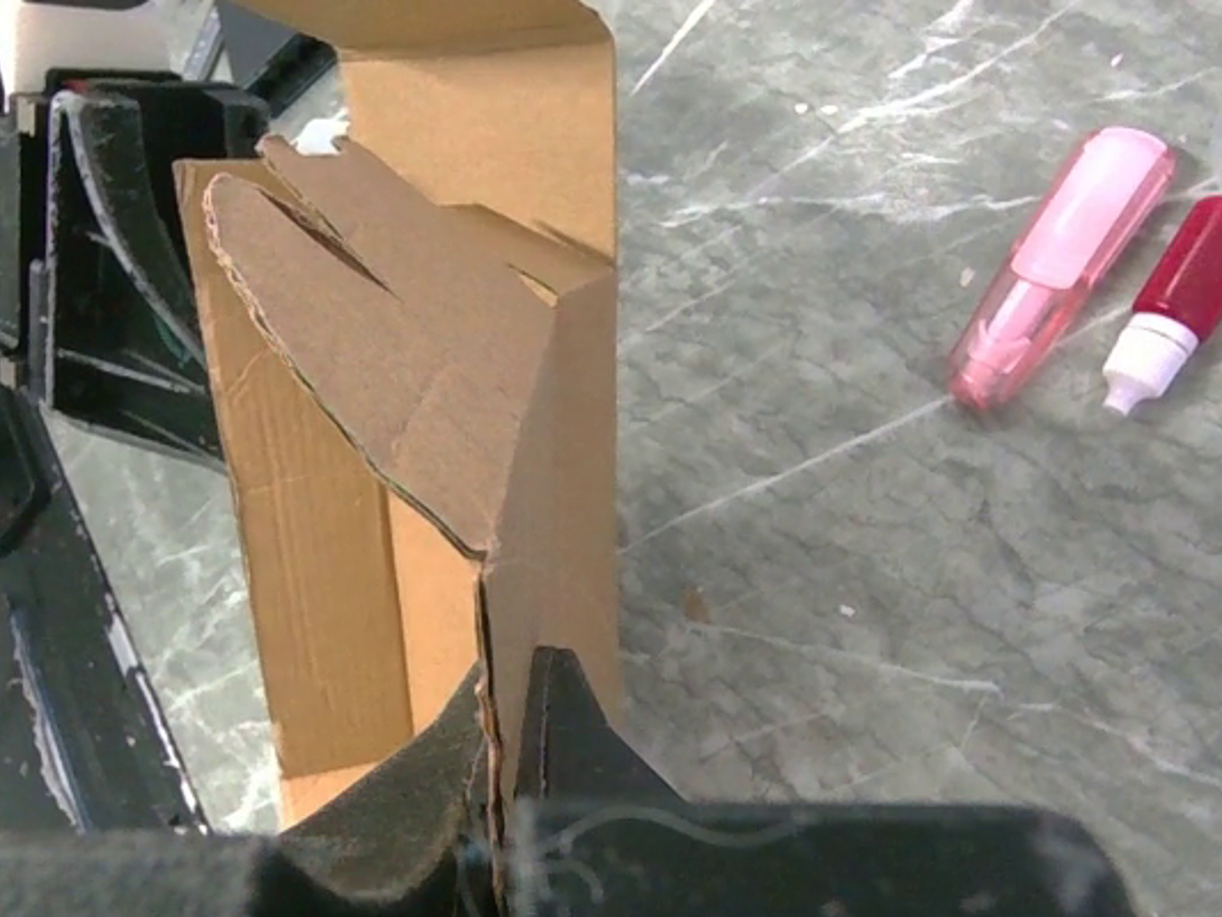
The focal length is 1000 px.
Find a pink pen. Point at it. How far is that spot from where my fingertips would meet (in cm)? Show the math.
Where the fingertips would meet: at (534, 671), depth ≈ 14.9 cm
Pink pen: at (1117, 173), depth ≈ 27.2 cm
Ahead = object depth - fingertip depth = 27.2 - 14.9 = 12.3 cm
Right of the fingertips ≈ 15.6 cm
Down from the fingertips ≈ -12.1 cm
Distance = √(ahead² + right² + down²) = √(12.3² + 15.6² + (-12.1)²) = 23.3 cm
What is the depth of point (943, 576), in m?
0.283
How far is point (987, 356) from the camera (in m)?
0.280
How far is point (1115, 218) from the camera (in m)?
0.270
